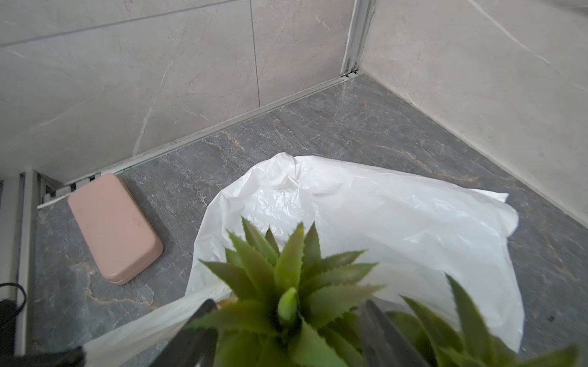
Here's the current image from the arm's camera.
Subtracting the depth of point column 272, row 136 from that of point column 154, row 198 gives -8.3 centimetres.
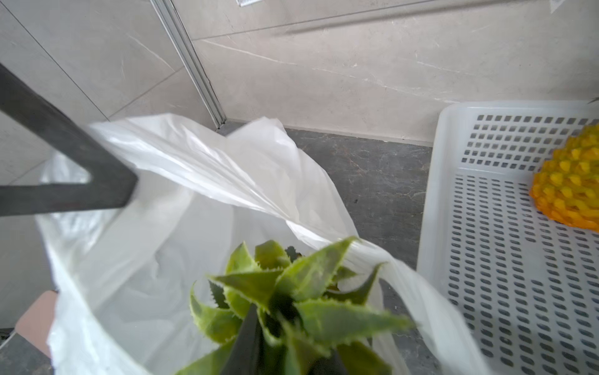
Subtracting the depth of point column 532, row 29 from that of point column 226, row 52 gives 28.1 centimetres.
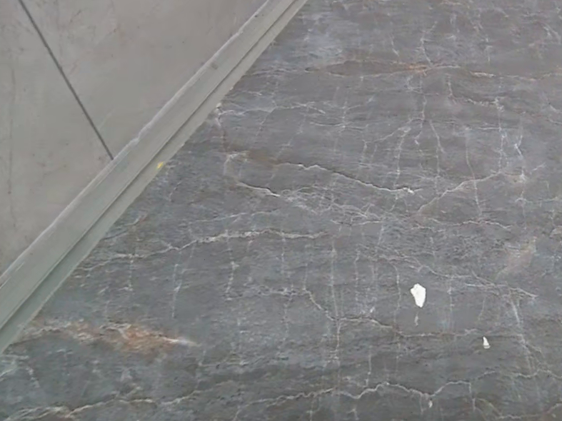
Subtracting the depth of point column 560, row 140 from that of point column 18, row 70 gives 6.4 centimetres.
